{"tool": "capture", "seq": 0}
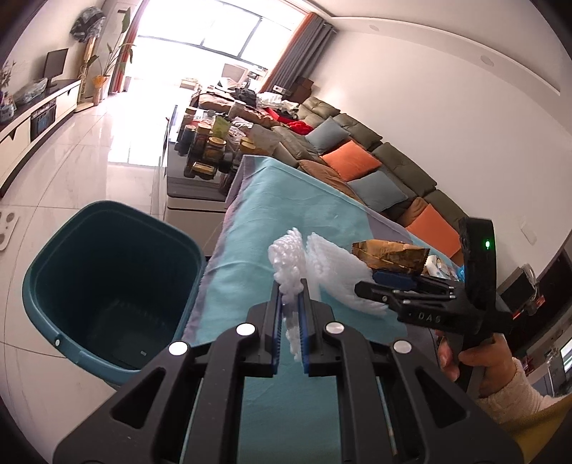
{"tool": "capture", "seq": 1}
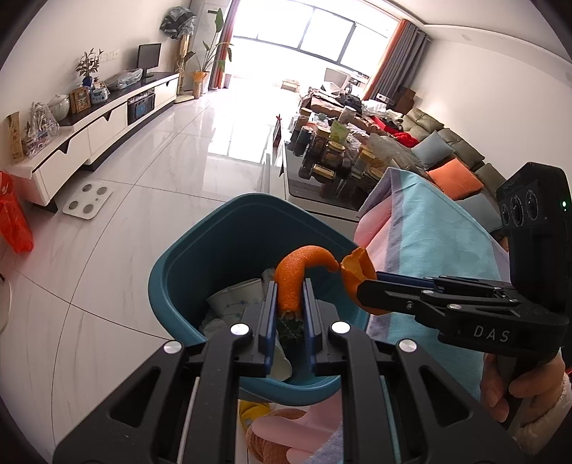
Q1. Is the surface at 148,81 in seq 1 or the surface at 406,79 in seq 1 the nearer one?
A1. surface at 148,81 in seq 1

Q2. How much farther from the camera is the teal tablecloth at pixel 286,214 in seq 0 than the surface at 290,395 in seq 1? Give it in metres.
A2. 0.164

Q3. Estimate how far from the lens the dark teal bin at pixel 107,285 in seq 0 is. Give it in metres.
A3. 0.246

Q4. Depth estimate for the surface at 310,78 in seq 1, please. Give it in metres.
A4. 3.706

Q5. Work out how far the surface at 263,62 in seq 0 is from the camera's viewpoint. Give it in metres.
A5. 3.635

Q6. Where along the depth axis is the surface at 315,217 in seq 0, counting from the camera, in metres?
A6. 0.316

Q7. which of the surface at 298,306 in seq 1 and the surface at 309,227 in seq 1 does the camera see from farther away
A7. surface at 309,227 in seq 1

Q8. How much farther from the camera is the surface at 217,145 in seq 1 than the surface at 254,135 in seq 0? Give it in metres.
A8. 0.618

